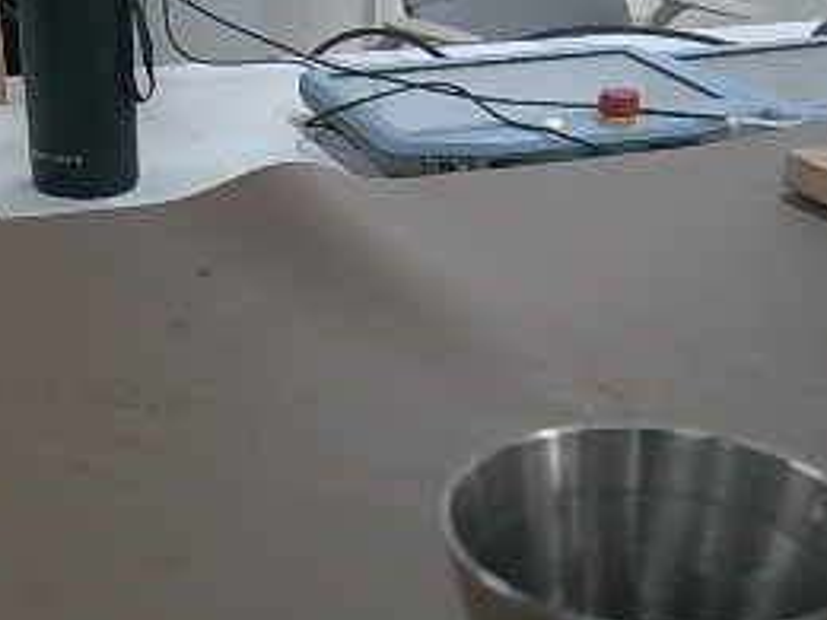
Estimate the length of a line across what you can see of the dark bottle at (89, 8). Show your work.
True size ≈ 6.8 cm
Edges: (21, 10), (132, 8)
Size in the image = √((132 - 21)² + (10 - 8)²) = 111 px
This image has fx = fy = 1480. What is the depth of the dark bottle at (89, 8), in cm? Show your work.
Depth = focal length × true size / size in the image = 1480 × 6.8 / 111 = 90.7 cm
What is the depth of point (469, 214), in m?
0.620
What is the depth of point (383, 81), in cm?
112.6
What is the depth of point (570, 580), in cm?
17.5
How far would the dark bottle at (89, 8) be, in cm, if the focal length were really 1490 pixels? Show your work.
Depth = focal length × true size / size in the image = 1490 × 6.8 / 111 = 91.3 cm
